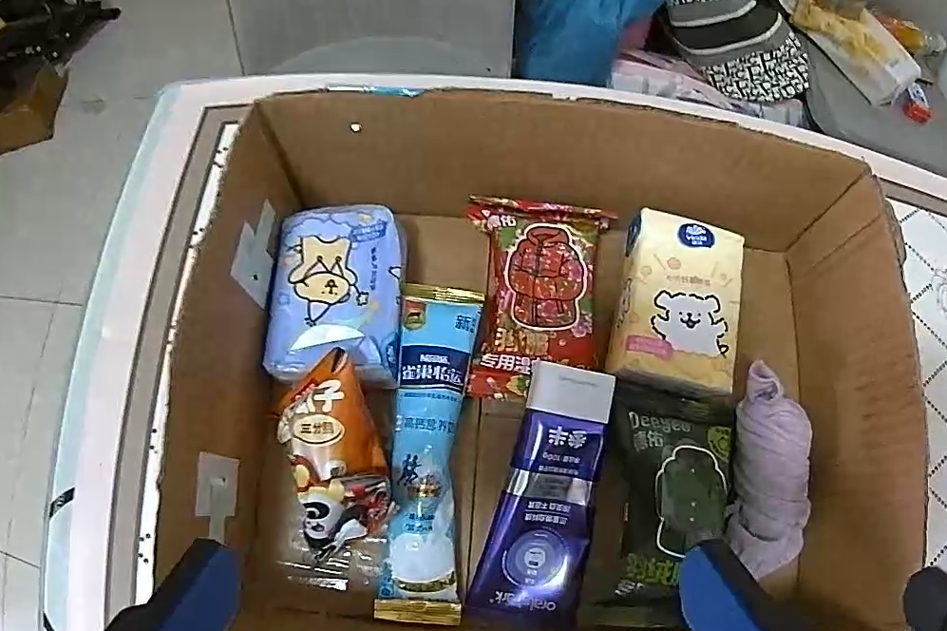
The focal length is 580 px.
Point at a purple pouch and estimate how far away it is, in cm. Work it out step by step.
Location: (542, 502)
Opposite edges: (503, 490), (593, 508)
Span in pixels = sqrt((593 - 503)^2 + (508 - 490)^2) = 92 px
Real span: about 4.8 cm
Depth = focal length * real span / span in pixels = 580 * 4.8 / 92 = 30.3 cm
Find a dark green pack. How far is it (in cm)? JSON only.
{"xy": [671, 492], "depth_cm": 25.8}
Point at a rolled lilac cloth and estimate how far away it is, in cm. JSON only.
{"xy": [770, 473], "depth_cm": 26.8}
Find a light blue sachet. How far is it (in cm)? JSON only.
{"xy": [428, 454], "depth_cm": 28.2}
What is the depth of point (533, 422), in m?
0.29
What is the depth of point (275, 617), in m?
0.26
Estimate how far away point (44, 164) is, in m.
1.20
